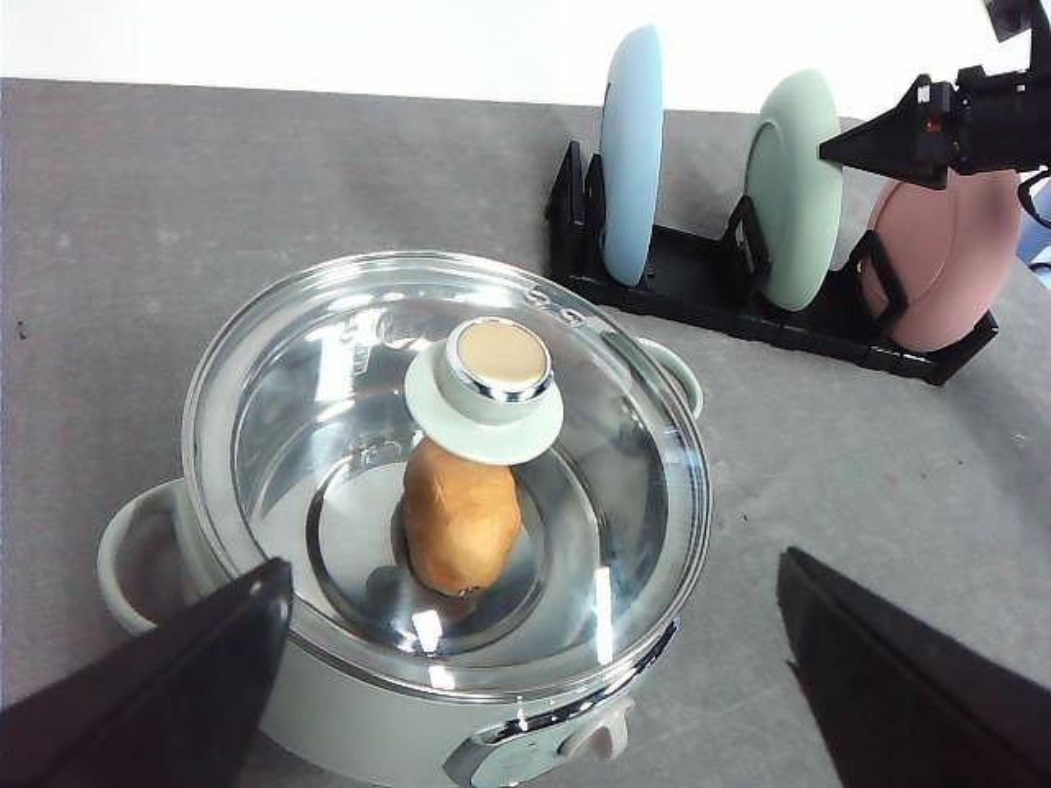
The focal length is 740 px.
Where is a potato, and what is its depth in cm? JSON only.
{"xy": [460, 516], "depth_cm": 36.3}
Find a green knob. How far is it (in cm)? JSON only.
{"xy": [493, 386], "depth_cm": 29.8}
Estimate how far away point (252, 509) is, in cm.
35.8
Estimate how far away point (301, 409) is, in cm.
39.7
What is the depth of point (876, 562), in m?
0.564
